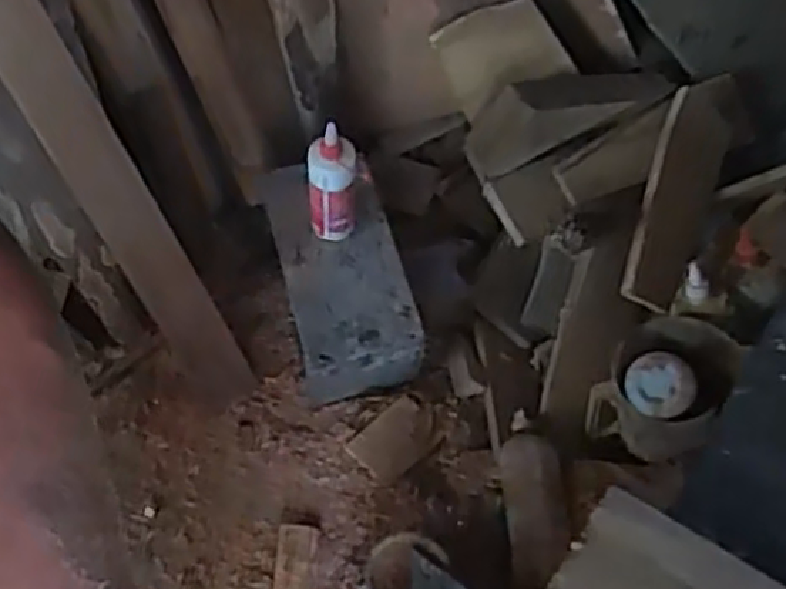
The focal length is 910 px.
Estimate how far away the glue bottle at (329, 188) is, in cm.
132.1
